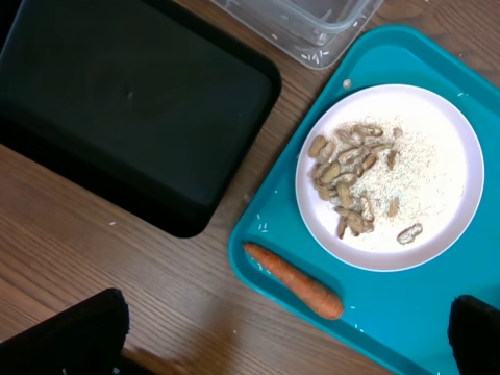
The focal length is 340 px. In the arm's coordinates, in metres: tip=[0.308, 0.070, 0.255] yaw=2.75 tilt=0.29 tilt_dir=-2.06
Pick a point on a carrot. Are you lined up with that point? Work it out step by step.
Carrot: pixel (310, 291)
Where the gripper would land: (282, 180)
Offset right in the image ≈ 0.029 m
Offset up in the image ≈ -0.113 m
Image right, in the arm's axes = (cos(yaw), sin(yaw)) = (cos(2.75), sin(2.75)) = (-0.924, 0.382)
Image up, in the arm's axes = (-sin(yaw), cos(yaw)) = (-0.382, -0.924)
Move = offset right · image right + offset up · image up = 0.029 · (-0.924, 0.382) + (-0.113) · (-0.382, -0.924) = (0.016, 0.115) m
Goal = tip + move = (0.308, 0.070) + (0.016, 0.115) = (0.324, 0.185) m
Length of the move = √(0.016² + 0.115²) = 0.116 m
Lined up (within 0.02 m)? 0.116 ≥ 0.02, so no
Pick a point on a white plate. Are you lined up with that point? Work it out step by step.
White plate: pixel (379, 98)
Where the gripper would land: (282, 180)
Offset right in the image ≈ 0.095 m
Offset up in the image ≈ 0.082 m
Image right, in the arm's axes = (cos(yaw), sin(yaw)) = (cos(2.75), sin(2.75)) = (-0.924, 0.382)
Image up, in the arm's axes = (-sin(yaw), cos(yaw)) = (-0.382, -0.924)
Move = offset right · image right + offset up · image up = 0.095 · (-0.924, 0.382) + 0.082 · (-0.382, -0.924) = (-0.119, -0.039) m
Goal = tip + move = (0.308, 0.070) + (-0.119, -0.039) = (0.189, 0.031) m
Length of the move = √((-0.119)² + (-0.039)²) = 0.125 m
Lined up (within 0.02 m)? 0.125 ≥ 0.02, so no
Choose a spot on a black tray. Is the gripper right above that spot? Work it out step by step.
Black tray: pixel (91, 114)
Where the gripper would land: (282, 180)
Offset right in the image ≈ -0.193 m
Offset up in the image ≈ 0.066 m
Image right, in the arm's axes = (cos(yaw), sin(yaw)) = (cos(2.75), sin(2.75)) = (-0.924, 0.382)
Image up, in the arm's axes = (-sin(yaw), cos(yaw)) = (-0.382, -0.924)
Move = offset right · image right + offset up · image up = -0.193 · (-0.924, 0.382) + 0.066 · (-0.382, -0.924) = (0.153, -0.135) m
Goal = tip + move = (0.308, 0.070) + (0.153, -0.135) = (0.461, -0.065) m
Length of the move = √(0.153² + (-0.135)²) = 0.204 m
Lined up (within 0.02 m)? 0.204 ≥ 0.02, so no
